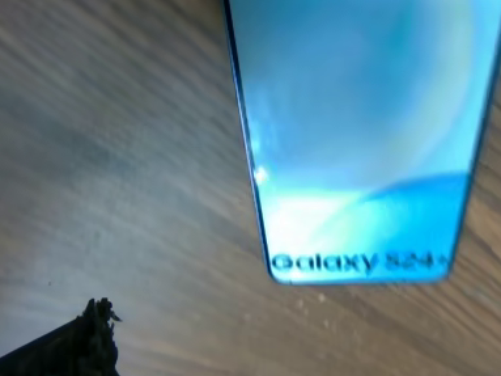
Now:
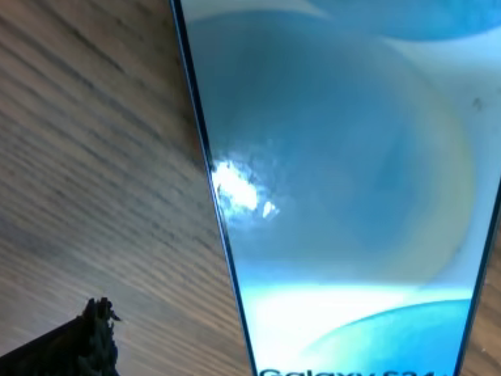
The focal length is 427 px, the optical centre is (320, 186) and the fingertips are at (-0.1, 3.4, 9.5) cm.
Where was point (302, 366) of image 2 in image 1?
[312, 249]
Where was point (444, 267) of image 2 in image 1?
[441, 139]
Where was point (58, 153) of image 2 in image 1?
[81, 30]
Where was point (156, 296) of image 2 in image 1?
[175, 186]
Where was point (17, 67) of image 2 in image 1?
out of view
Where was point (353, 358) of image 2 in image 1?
[359, 237]
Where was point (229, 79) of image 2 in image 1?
out of view
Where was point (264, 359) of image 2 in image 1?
[276, 246]
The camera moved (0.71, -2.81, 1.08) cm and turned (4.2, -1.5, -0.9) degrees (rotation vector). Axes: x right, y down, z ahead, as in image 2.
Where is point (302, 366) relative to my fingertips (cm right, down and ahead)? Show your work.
Match in image 1: (312, 249)
Lens distortion: small
Corrected for the turn = (312, 249) rotated by (-4.2, 1.5, 0.9) degrees = (322, 281)
Shift in y = 281 - 366 = -85 px
Pixels from centre = 281 - 186 = 95 px
Depth = (focal length * move down - pixels from centre * move ahead) / shift = (427 * (-2.81) - 95 * 1.08) / (-85) = (-1199.87 - 102.6) / (-85) = -1302.47 / (-85) = 15.3 cm
Right of the camera = (x - centre x) * depth / focal length = (302 - 320) * 15.3 / 427 = -0.6 cm
Down from the camera = (y - centre y) * depth / focal length = (366 - 186) * 15.3 / 427 = 6.4 cm
Offset = (right, down, depth) - fingertips = (-0.6, 6.4, 15.3) - (-0.1, 3.4, 9.5) = (-0.5, 3.0, 5.8) cm
Between the fingers? no
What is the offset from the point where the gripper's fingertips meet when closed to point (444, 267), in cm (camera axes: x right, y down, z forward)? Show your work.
Match in image 1: (441, 139)
Lens distortion: small
Corrected for the turn = (441, 139) rotated by (-4.2, 1.5, 0.9) degrees = (453, 172)
Shift in y = 172 - 267 = -95 px
Pixels from centre = 172 - 186 = -14 px
Depth = (focal length * move down - pixels from centre * move ahead) / shift = (427 * (-2.81) - (-14) * 1.08) / (-95) = (-1199.87 - (-15.12)) / (-95) = -1184.75 / (-95) = 12.5 cm
Right of the camera = (x - centre x) * depth / focal length = (444 - 320) * 12.5 / 427 = 3.6 cm
Down from the camera = (y - centre y) * depth / focal length = (267 - 186) * 12.5 / 427 = 2.4 cm
Offset = (right, down, depth) - fingertips = (3.6, 2.4, 12.5) - (-0.1, 3.4, 9.5) = (3.7, -1.0, 3.0) cm
Between the fingers? no
